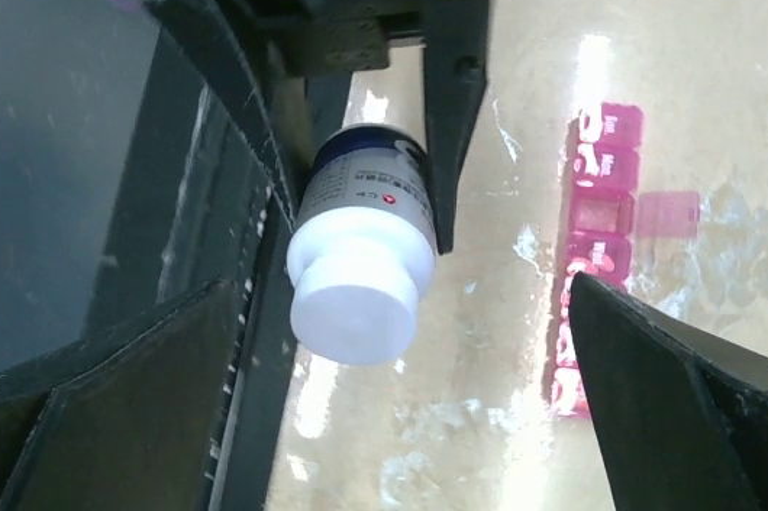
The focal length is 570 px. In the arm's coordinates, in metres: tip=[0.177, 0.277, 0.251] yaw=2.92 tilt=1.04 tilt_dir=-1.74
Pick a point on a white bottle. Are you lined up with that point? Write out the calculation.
White bottle: at (361, 252)
Going straight down, the gripper lands at: (410, 290)
Gap right in the picture ≈ -0.015 m
Gap up in the picture ≈ 0.012 m
Picture right, in the arm's axes = (cos(yaw), sin(yaw)) = (cos(2.92), sin(2.92)) = (-0.976, 0.220)
Picture up, in the arm's axes = (-sin(yaw), cos(yaw)) = (-0.220, -0.976)
Move = gap right × picture right + gap up × picture up = -0.015 × (-0.976, 0.220) + 0.012 × (-0.220, -0.976) = (0.012, -0.015) m
Target = tip + move = (0.177, 0.277) + (0.012, -0.015) = (0.189, 0.262) m
Distance to move = √(0.012² + (-0.015)²) = 0.019 m
Lined up (within 0.02 m)? 0.019 < 0.02, so yes
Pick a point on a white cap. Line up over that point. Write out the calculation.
White cap: at (355, 303)
Going straight down, the gripper lands at: (410, 290)
Gap right in the picture ≈ -0.016 m
Gap up in the picture ≈ -0.004 m
Picture right, in the arm's axes = (cos(yaw), sin(yaw)) = (cos(2.92), sin(2.92)) = (-0.976, 0.220)
Picture up, in the arm's axes = (-sin(yaw), cos(yaw)) = (-0.220, -0.976)
Move = gap right × picture right + gap up × picture up = -0.016 × (-0.976, 0.220) + (-0.004) × (-0.220, -0.976) = (0.016, 0.000) m
Target = tip + move = (0.177, 0.277) + (0.016, 0.000) = (0.193, 0.277) m
Distance to move = √(0.016² + 0.000²) = 0.016 m
Lined up to begin with (within 0.02 m)? 0.016 < 0.02, so yes
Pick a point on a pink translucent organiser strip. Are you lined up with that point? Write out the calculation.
Pink translucent organiser strip: at (603, 172)
Going straight down, the gripper lands at: (410, 290)
Gap right in the picture ≈ 0.105 m
Gap up in the picture ≈ 0.080 m
Picture right, in the arm's axes = (cos(yaw), sin(yaw)) = (cos(2.92), sin(2.92)) = (-0.976, 0.220)
Picture up, in the arm's axes = (-sin(yaw), cos(yaw)) = (-0.220, -0.976)
Move = gap right × picture right + gap up × picture up = 0.105 × (-0.976, 0.220) + 0.080 × (-0.220, -0.976) = (-0.120, -0.055) m
Target = tip + move = (0.177, 0.277) + (-0.120, -0.055) = (0.057, 0.222) m
Distance to move = √((-0.120)² + (-0.055)²) = 0.132 m
Lined up (within 0.02 m)? 0.132 ≥ 0.02, so no
